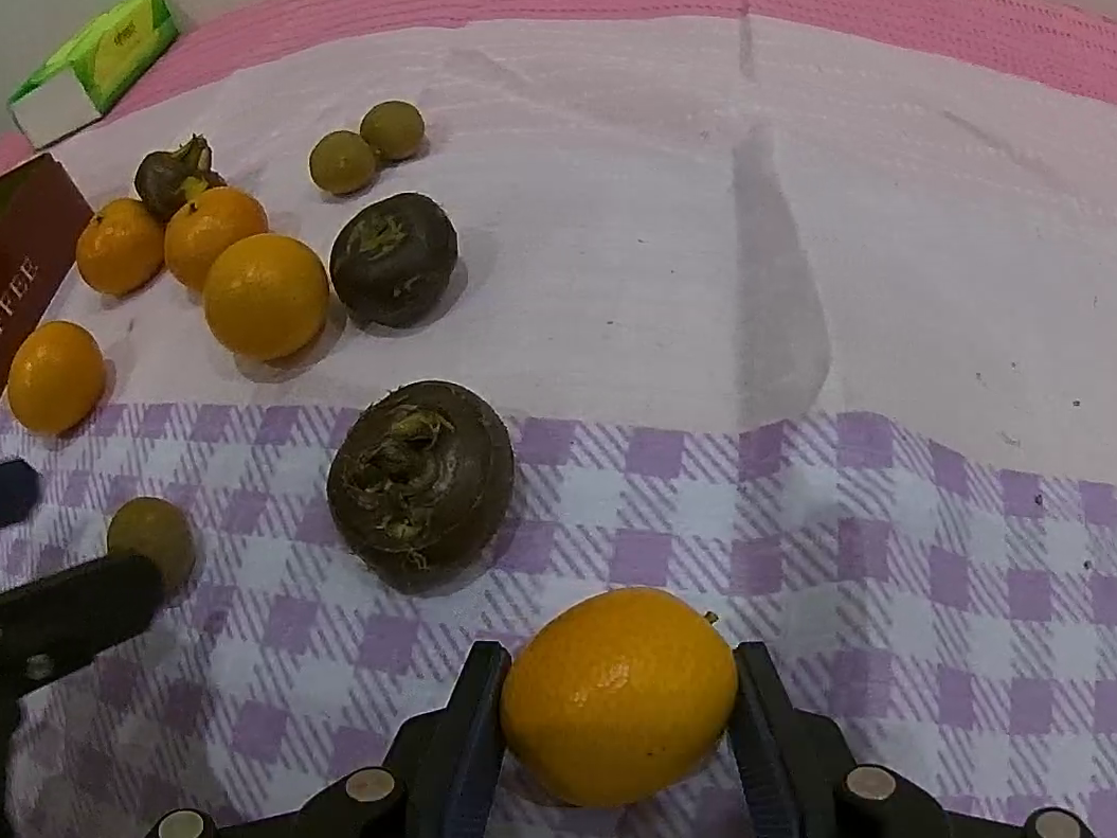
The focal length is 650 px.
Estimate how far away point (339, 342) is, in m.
0.171
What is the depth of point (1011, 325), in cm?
16.0
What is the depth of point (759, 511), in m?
0.137
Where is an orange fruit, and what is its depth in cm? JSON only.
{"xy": [622, 697], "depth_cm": 9.4}
